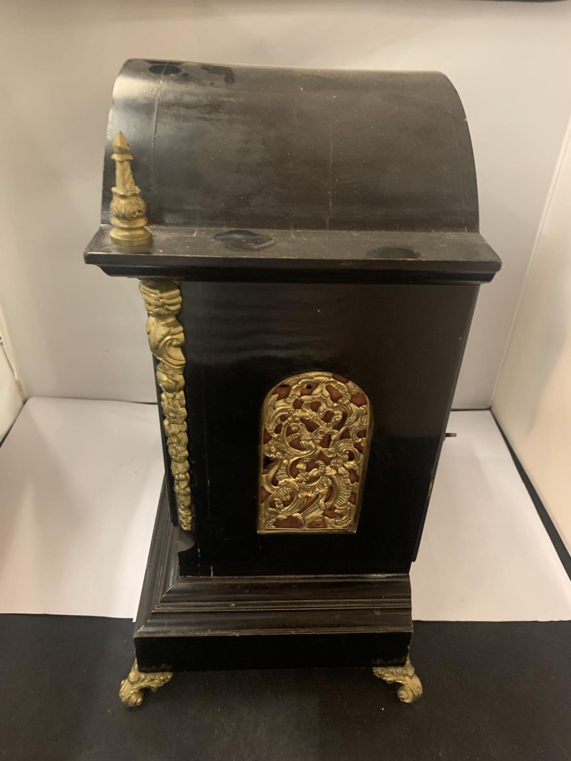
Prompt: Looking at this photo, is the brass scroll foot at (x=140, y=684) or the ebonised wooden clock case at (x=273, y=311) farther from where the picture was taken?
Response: The brass scroll foot.

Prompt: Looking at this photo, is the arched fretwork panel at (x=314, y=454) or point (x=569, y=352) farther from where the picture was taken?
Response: Point (x=569, y=352).

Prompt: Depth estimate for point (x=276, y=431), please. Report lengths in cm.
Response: 48.5cm.

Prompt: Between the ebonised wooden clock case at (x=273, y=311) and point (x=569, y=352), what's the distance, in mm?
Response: 330mm.

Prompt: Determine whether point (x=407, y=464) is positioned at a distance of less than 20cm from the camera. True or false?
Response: False.

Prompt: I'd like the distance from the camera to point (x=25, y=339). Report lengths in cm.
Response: 76.1cm.

